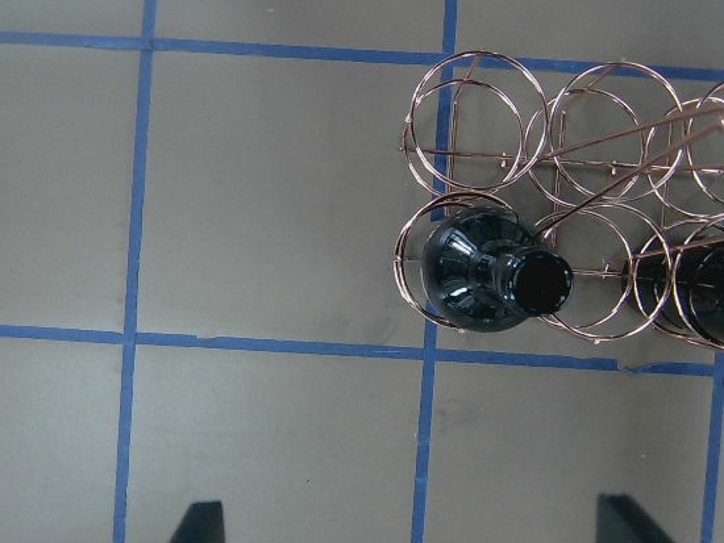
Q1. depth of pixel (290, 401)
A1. Roughly 49.4 cm.

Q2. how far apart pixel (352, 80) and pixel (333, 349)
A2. roughly 21.7 cm

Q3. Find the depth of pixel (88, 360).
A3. Looks like 49.5 cm.

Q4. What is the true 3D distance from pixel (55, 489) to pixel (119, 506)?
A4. About 5.4 cm, straight-line.

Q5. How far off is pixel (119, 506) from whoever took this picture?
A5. Its depth is about 49.6 cm.

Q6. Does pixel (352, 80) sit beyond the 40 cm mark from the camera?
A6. yes

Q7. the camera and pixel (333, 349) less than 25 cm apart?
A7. no

